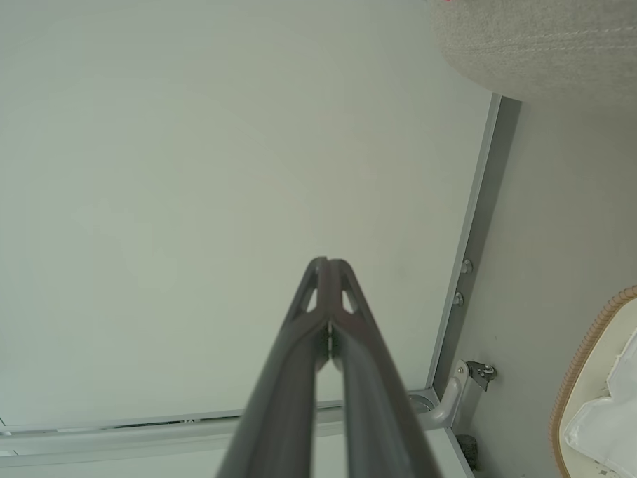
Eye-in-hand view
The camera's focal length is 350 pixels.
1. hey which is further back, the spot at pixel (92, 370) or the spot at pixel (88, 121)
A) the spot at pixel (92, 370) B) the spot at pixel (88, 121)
A
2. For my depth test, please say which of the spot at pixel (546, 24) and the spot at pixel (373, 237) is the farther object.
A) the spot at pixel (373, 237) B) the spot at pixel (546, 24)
A
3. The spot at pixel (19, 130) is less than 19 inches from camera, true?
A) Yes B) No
B
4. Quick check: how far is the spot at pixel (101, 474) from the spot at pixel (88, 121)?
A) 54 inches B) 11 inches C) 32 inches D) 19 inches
C
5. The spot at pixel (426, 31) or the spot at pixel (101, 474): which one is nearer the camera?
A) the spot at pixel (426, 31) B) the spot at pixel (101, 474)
A
